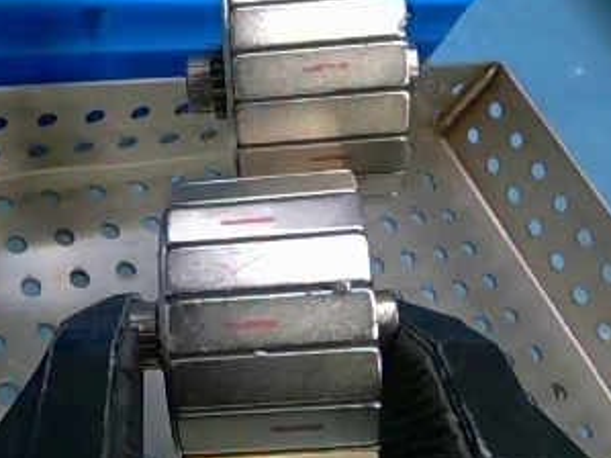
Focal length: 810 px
estimated 3D distance, the point at (x=299, y=123) to the metal roller located at (x=268, y=350): 2.9 centimeters
more remote of the point at (x=33, y=383) and the point at (x=86, y=268): the point at (x=86, y=268)
the point at (x=33, y=383) to the point at (x=11, y=315) dist: 14.3 centimeters
the metal roller located at (x=268, y=350)/the point at (x=11, y=315) farther from lens: the point at (x=11, y=315)
Distance (the point at (x=13, y=195), the point at (x=86, y=268)): 3.2 centimeters
